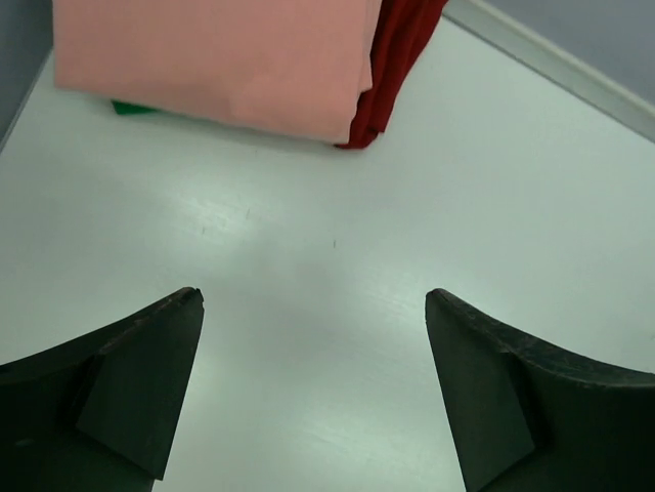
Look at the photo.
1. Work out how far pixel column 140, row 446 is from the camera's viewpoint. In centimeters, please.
Approx. 10 centimeters
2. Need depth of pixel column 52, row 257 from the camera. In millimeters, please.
Approx. 328 millimeters
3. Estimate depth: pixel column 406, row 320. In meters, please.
Approx. 0.38 meters
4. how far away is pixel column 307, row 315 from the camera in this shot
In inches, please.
Approx. 14 inches
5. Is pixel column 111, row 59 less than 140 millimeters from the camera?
No
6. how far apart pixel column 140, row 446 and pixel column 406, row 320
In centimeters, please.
Approx. 31 centimeters
